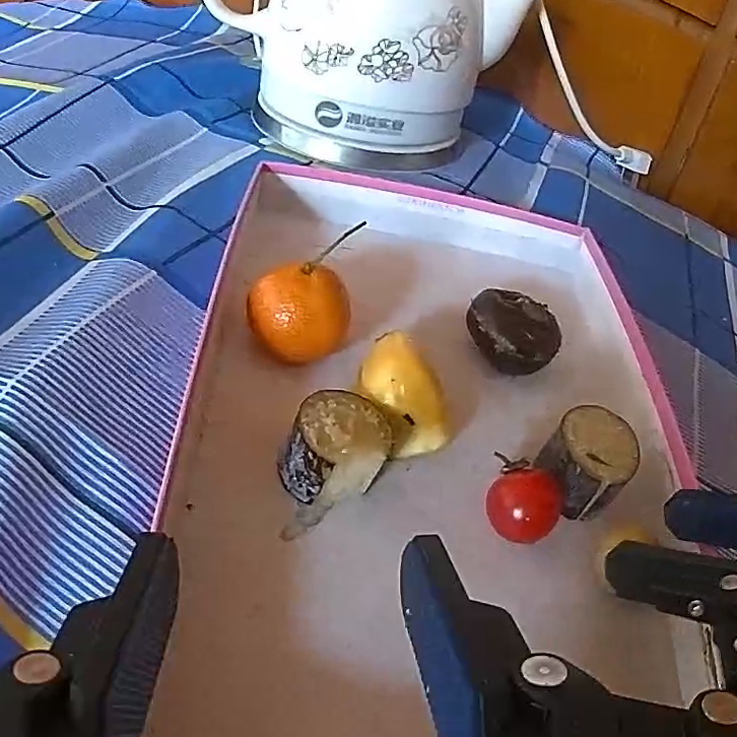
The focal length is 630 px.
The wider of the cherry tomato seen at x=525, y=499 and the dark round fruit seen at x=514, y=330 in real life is the dark round fruit.
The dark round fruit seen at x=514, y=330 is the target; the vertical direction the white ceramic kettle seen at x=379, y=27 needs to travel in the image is down.
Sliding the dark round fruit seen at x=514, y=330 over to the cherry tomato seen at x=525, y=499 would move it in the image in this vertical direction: down.
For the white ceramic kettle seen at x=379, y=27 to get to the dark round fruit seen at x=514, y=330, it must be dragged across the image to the right.
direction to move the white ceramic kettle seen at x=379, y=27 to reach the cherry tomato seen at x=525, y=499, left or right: right
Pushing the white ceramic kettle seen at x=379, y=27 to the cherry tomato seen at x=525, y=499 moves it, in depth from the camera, closer
